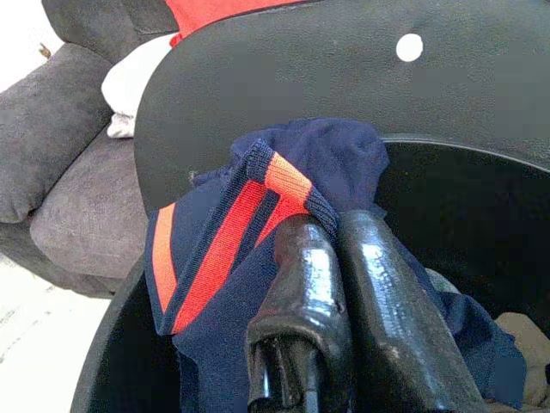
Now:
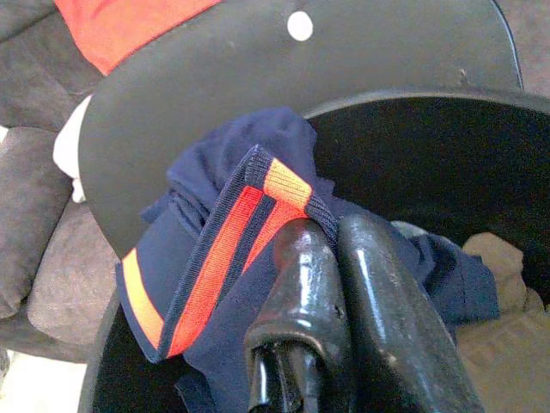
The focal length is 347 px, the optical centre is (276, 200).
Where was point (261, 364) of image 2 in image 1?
on the gripper
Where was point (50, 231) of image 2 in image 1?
[75, 155]
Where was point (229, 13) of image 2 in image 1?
[343, 10]
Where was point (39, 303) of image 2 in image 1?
[45, 220]
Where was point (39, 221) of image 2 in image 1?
[68, 142]
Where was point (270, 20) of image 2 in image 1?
[381, 30]
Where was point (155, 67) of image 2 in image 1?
[250, 39]
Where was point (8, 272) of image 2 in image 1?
[25, 181]
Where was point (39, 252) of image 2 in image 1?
[60, 172]
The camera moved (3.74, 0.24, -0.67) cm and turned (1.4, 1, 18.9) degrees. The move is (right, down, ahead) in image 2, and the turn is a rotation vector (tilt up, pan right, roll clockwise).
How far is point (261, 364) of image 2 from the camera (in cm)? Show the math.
In image 1: it moves with the camera, so can't triangulate
Depth ≈ 5.8 cm
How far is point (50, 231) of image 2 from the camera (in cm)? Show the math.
In image 1: (75, 155)
Lens distortion: small
Without the rotation = (75, 155) rotated by (-1.4, -1, -18.9) degrees = (65, 232)
Disparity in x = 65 − 50 = 15 px
Pixels from centre = 65 − 276 = -211 px
Depth = (focal length × move right − pixels from centre × move ahead) ÷ disparity = (347 × 3.74 − (-211) × (-0.67)) ÷ 15 = (1297.78 − 141.37) ÷ 15 = 1156.41 ÷ 15 = 77.1 cm
